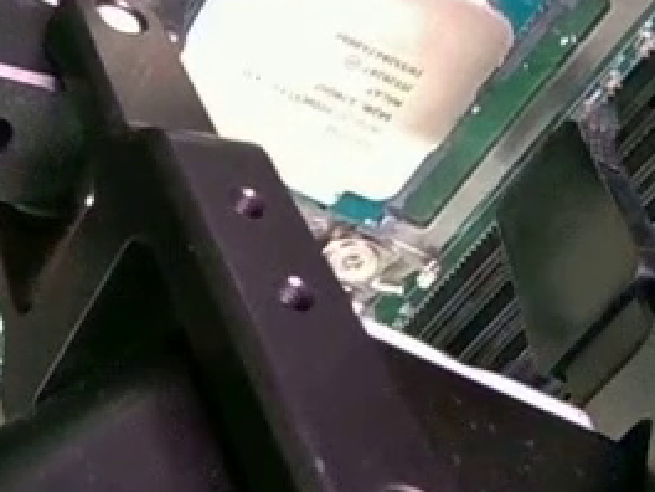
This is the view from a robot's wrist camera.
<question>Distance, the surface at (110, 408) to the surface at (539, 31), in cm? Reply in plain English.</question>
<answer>Somewhere around 10 centimetres.</answer>
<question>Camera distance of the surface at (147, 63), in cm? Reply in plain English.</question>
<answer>Estimated at 10 centimetres.</answer>
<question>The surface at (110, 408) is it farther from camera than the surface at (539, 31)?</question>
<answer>No</answer>
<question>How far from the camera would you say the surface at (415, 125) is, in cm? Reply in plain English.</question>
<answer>15 centimetres or so.</answer>
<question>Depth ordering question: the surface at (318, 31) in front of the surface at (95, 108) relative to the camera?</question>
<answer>No</answer>
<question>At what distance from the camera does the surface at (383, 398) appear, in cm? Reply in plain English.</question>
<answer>The surface at (383, 398) sits about 7 centimetres away.</answer>
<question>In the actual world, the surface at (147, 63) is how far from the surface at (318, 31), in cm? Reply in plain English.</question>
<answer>My estimate is 5 centimetres.</answer>
